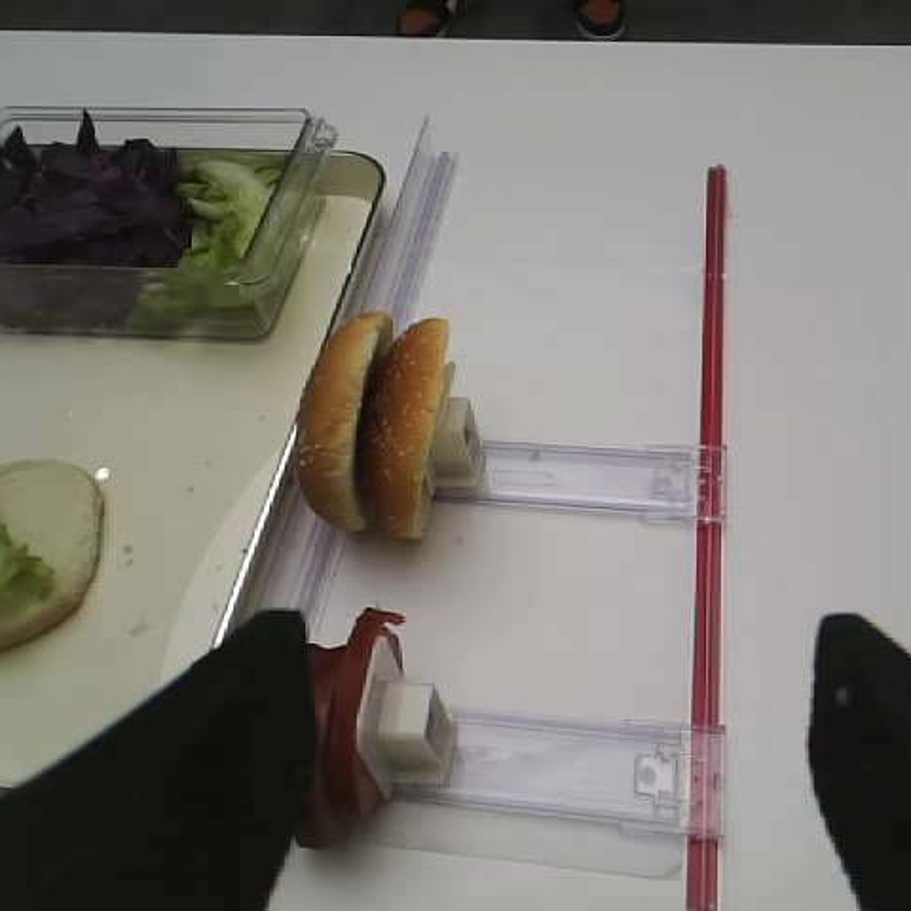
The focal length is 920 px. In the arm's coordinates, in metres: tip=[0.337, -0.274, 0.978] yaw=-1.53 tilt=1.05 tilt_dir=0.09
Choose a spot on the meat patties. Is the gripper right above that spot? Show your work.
Meat patties: at (340, 729)
Where the gripper would land: below the picture
Offset right in the picture ≈ -0.083 m
Offset up in the picture ≈ 0.057 m
Picture right, in the arm's axes = (cos(yaw), sin(yaw)) = (cos(-1.53), sin(-1.53)) = (0.041, -0.999)
Picture up, in the arm's axes = (-sin(yaw), cos(yaw)) = (0.999, 0.041)
Move = offset right × picture right + offset up × picture up = -0.083 × (0.041, -0.999) + 0.057 × (0.999, 0.041) = (0.054, 0.085) m
Goal = tip + move = (0.337, -0.274) + (0.054, 0.085) = (0.391, -0.189) m
Distance to move = √(0.054² + 0.085²) = 0.101 m
Lined up (within 0.02 m)? 0.101 ≥ 0.02, so no
